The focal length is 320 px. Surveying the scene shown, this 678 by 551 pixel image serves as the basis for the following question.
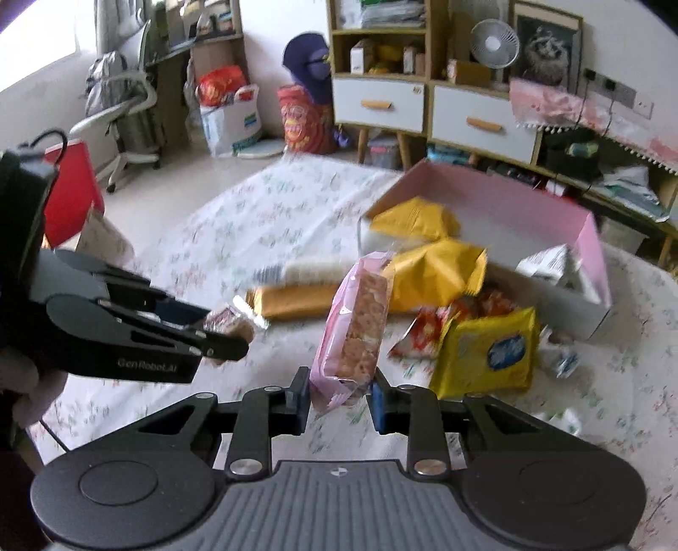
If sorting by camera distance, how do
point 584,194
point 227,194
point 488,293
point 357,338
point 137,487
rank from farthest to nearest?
point 584,194 → point 227,194 → point 488,293 → point 357,338 → point 137,487

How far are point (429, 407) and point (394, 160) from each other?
1234 mm

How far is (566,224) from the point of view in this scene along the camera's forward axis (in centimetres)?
33.1

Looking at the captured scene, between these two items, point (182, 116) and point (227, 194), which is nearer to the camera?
point (227, 194)

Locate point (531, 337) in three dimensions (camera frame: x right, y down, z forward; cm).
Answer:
(13.6, 2.6, 19.5)

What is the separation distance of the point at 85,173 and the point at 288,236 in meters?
0.41

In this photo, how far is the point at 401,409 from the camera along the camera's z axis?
0.297ft

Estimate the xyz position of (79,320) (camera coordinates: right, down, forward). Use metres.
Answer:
(-0.109, 0.009, 0.098)

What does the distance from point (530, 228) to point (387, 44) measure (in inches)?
42.93

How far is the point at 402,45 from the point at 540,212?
104.7 cm

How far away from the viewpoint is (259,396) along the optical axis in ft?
0.29

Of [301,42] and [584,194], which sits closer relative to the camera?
[584,194]

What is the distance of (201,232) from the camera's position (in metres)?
0.39

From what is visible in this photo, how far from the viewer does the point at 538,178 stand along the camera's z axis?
85.6 cm

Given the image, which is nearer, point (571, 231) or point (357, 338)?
point (357, 338)

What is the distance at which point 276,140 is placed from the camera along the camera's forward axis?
1556mm

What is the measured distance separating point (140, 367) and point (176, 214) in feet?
4.09

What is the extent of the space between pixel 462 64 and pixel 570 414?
1.02m

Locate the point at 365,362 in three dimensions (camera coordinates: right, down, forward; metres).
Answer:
(0.009, 0.024, 0.119)

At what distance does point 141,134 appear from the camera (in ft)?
5.42

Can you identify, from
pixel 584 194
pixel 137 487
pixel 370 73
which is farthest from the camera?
pixel 370 73

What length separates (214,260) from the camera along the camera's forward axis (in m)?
0.34

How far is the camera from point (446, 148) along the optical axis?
3.290 ft
